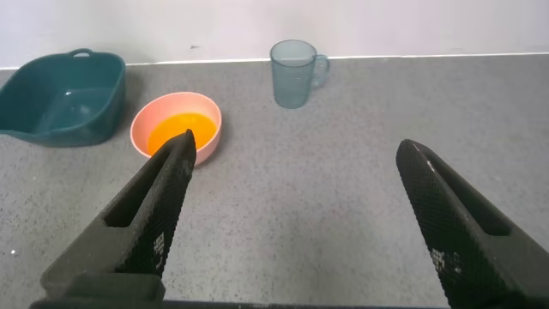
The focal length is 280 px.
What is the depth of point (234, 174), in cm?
48.3
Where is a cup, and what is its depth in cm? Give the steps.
Location: (292, 73)
Edges: (297, 40), (304, 104)
Span in the image = √((304 - 297)² + (104 - 40)²) = 64 px
Actual span ≈ 12.1 cm
Depth = focal length × actual span / span in the image = 280 × 12.1 / 64 = 52.9 cm
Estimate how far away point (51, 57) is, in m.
0.55
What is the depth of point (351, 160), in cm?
49.8
